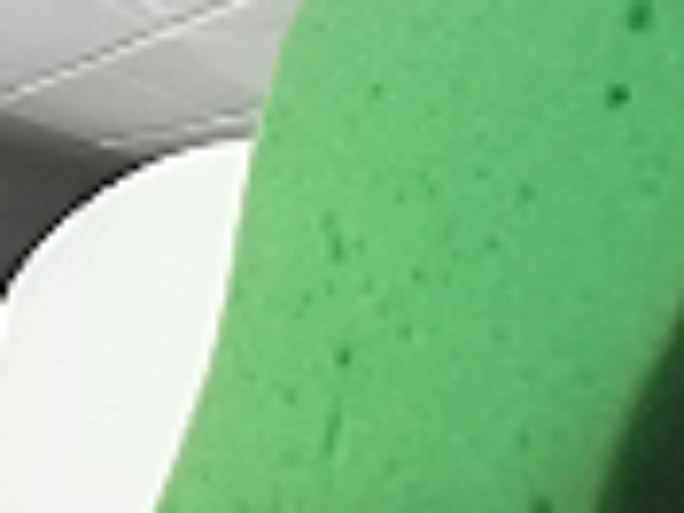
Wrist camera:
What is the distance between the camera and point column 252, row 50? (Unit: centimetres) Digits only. 28.4
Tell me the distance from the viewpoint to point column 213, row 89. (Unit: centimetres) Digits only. 34.3
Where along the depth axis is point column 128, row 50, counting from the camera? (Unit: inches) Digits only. 12.3
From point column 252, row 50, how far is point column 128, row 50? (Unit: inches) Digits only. 2.6
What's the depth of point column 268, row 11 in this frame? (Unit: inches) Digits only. 9.6
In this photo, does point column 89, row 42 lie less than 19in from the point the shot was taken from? Yep
